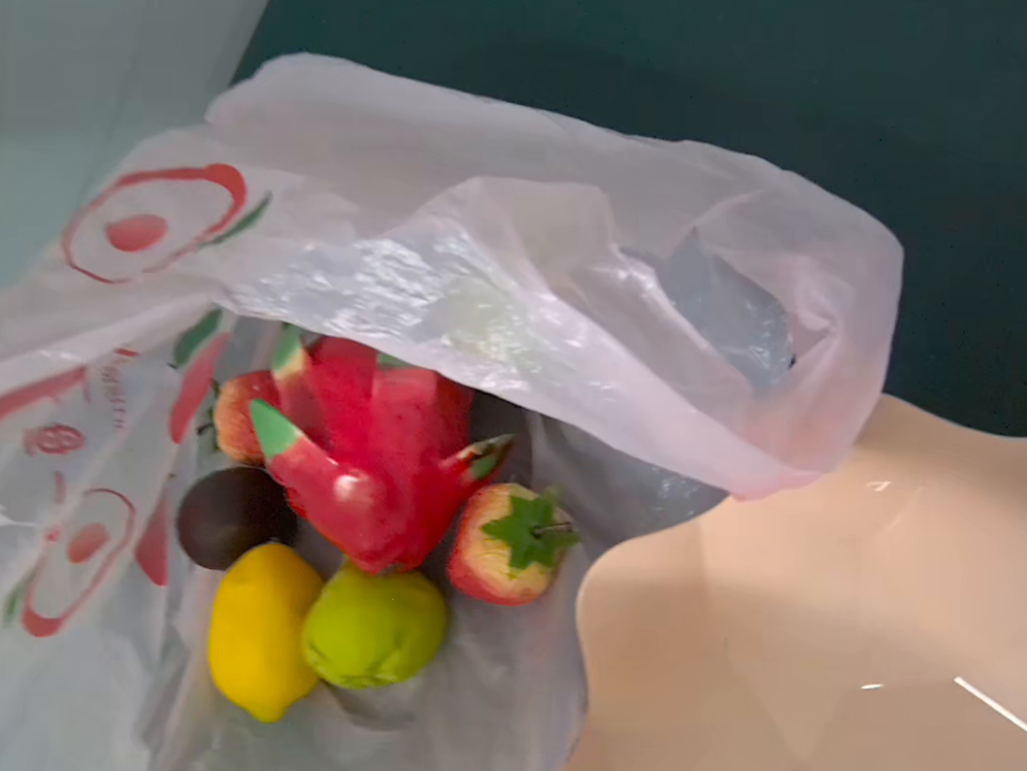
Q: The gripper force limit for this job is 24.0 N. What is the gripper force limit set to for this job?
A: 24.0 N
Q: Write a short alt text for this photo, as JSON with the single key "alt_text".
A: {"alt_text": "Assorted fruits in a translucent plastic bag with red and green printing"}
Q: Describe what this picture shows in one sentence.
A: An open plastic bag holding several colourful fruits lies beside a glossy beige, wavy-edged object on a dark green surface.
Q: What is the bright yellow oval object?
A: It looks like a lemon.
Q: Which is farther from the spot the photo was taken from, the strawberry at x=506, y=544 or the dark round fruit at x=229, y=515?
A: My answer is the dark round fruit.
